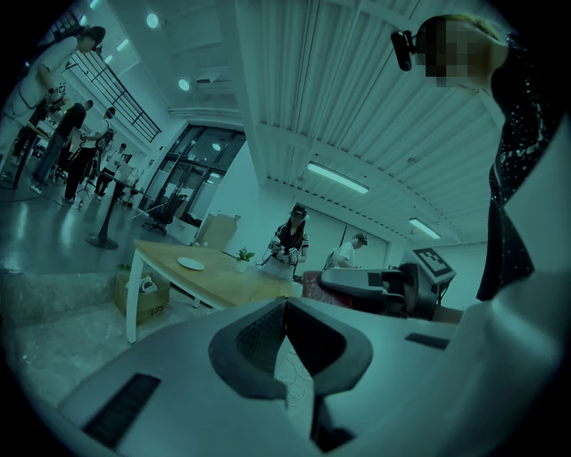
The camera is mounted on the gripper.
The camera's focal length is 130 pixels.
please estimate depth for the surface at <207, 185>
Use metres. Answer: 4.36 meters
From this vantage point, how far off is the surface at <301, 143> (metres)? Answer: 2.04 meters
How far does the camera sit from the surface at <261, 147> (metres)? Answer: 2.61 meters
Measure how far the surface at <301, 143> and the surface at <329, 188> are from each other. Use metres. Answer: 1.64 meters
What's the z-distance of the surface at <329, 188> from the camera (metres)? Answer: 3.36 meters
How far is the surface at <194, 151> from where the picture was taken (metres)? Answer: 4.61 meters
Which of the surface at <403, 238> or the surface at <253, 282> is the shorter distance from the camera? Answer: The surface at <253, 282>
